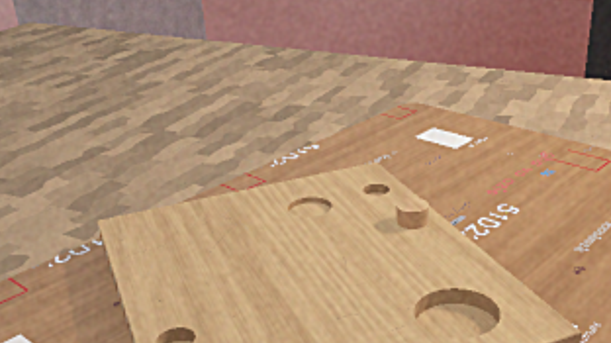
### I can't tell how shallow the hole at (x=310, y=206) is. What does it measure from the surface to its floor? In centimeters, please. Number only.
0.4

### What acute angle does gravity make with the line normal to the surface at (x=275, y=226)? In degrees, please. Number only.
0

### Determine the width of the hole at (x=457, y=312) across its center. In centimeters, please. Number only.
3.8

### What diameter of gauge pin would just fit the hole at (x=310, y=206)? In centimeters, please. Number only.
2.5

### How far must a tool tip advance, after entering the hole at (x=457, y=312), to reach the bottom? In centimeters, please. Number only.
0.8

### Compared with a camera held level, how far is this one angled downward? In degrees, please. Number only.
24

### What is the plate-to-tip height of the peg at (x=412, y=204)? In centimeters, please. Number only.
1.0

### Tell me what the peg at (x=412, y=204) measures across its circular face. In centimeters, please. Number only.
1.7

